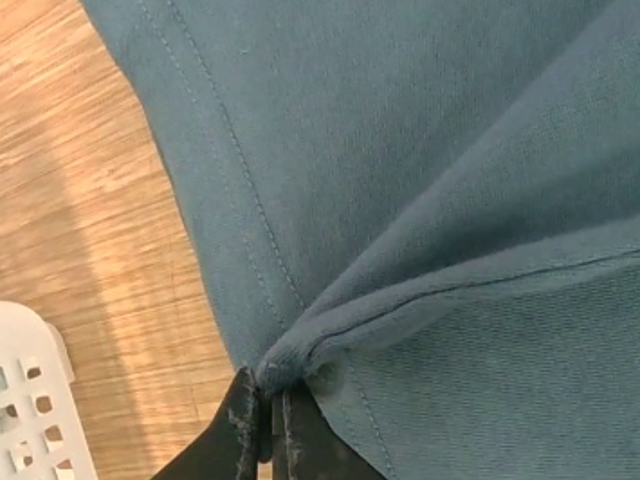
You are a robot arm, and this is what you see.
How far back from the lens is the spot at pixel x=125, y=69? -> 18.2 centimetres
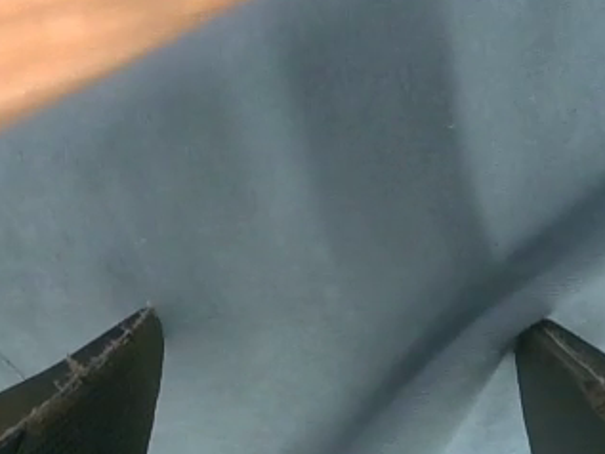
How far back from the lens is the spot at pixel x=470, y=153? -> 13.6 centimetres
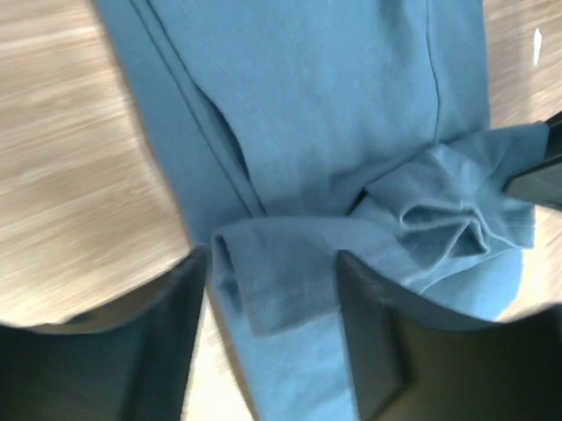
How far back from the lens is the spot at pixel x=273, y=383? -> 20.7 centimetres
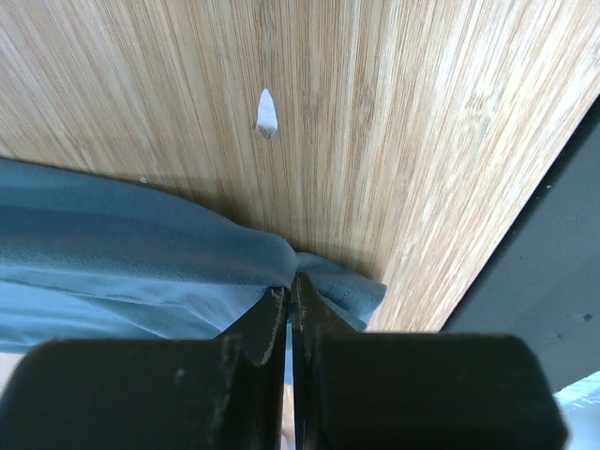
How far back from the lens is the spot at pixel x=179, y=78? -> 10.9 centimetres
